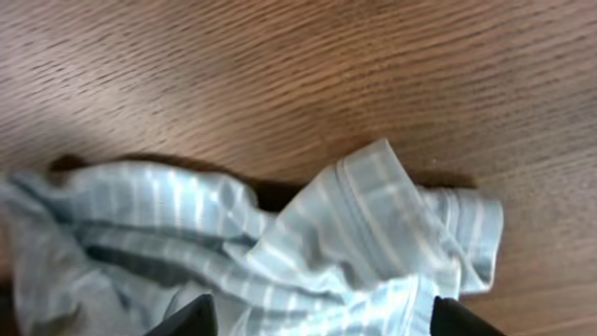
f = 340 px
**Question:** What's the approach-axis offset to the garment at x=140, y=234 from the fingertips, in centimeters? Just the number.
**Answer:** 6.4

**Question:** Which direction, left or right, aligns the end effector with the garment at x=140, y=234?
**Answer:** left

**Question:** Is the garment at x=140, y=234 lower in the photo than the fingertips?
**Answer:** no

